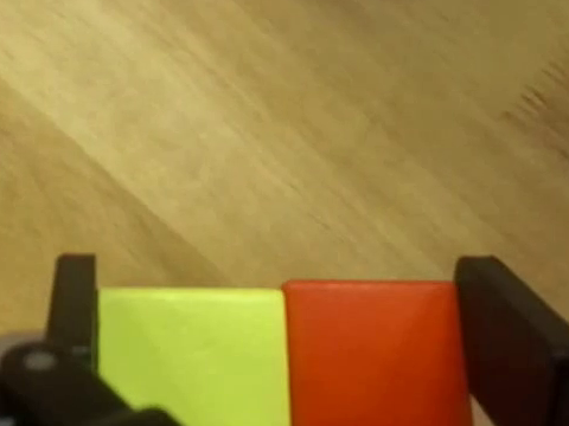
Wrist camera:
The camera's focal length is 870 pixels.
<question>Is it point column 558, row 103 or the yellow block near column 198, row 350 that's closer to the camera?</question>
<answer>The yellow block near column 198, row 350</answer>
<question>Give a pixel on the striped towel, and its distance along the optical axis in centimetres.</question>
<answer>Striped towel not visible</answer>
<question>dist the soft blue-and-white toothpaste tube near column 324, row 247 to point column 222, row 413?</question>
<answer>No soft blue-and-white toothpaste tube in this image</answer>
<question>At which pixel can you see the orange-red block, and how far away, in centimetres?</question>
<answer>column 378, row 361, 16.8 cm</answer>
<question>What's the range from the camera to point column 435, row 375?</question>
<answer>16.9 cm</answer>
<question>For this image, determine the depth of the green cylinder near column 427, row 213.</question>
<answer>No green cylinder visible</answer>
